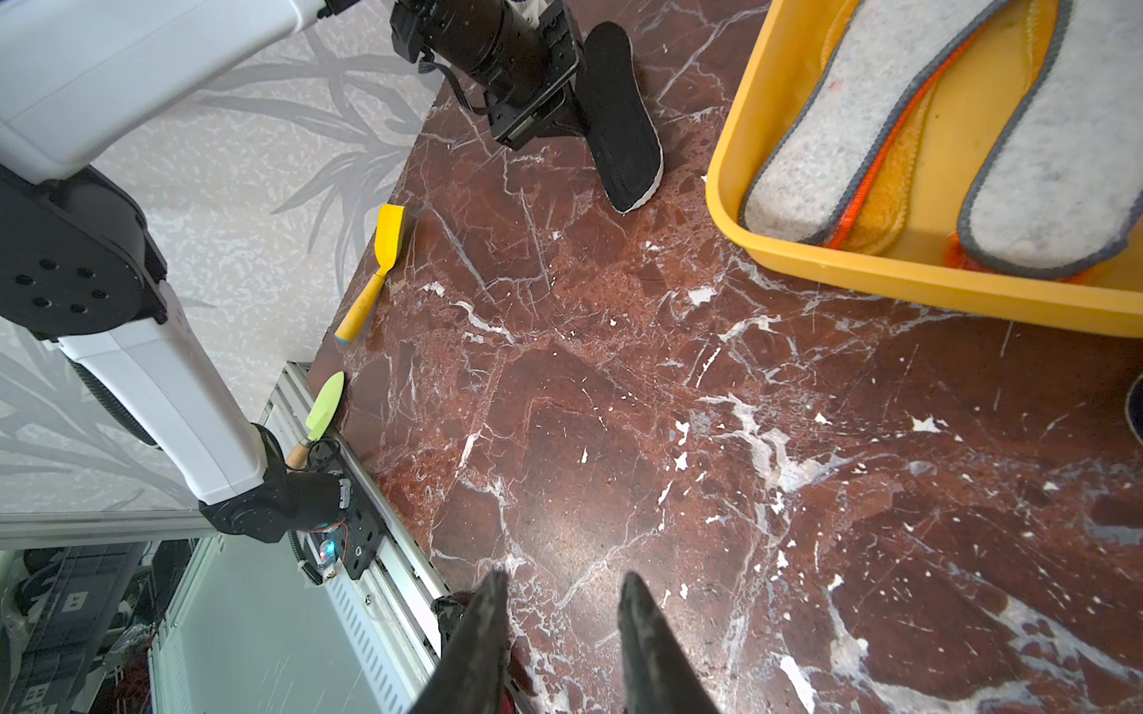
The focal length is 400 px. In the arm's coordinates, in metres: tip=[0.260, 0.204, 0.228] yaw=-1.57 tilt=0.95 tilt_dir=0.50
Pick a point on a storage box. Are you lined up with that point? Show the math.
Storage box: at (982, 85)
Spot straight below the gripper: (741, 538)
Gap right in the picture ~ 0.174 m
Gap up in the picture ~ 0.249 m
Picture right, in the arm's axes = (cos(yaw), sin(yaw)) = (cos(-1.57), sin(-1.57)) = (0.001, -1.000)
Picture up, in the arm's axes = (-sin(yaw), cos(yaw)) = (1.000, 0.001)
Move = gap right * picture right + gap up * picture up = 0.174 * (0.001, -1.000) + 0.249 * (1.000, 0.001) = (0.249, -0.174) m
Target = tip + move = (0.260, 0.204) + (0.249, -0.174) = (0.509, 0.030) m
Length of the move = sqrt(0.249**2 + (-0.174)**2) = 0.304 m
Lined up (within 0.02 m)? 0.304 >= 0.02, so no
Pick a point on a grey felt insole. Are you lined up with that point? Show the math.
Grey felt insole: at (1014, 234)
Spot straight below the gripper: (741, 538)
Gap right in the picture ~ 0.156 m
Gap up in the picture ~ 0.144 m
Picture right, in the arm's axes = (cos(yaw), sin(yaw)) = (cos(-1.57), sin(-1.57)) = (0.001, -1.000)
Picture up, in the arm's axes = (-sin(yaw), cos(yaw)) = (1.000, 0.001)
Move = gap right * picture right + gap up * picture up = 0.156 * (0.001, -1.000) + 0.144 * (1.000, 0.001) = (0.144, -0.156) m
Target = tip + move = (0.260, 0.204) + (0.144, -0.156) = (0.404, 0.048) m
Length of the move = sqrt(0.144**2 + (-0.156)**2) = 0.212 m
Lined up (within 0.02 m)? 0.212 >= 0.02, so no
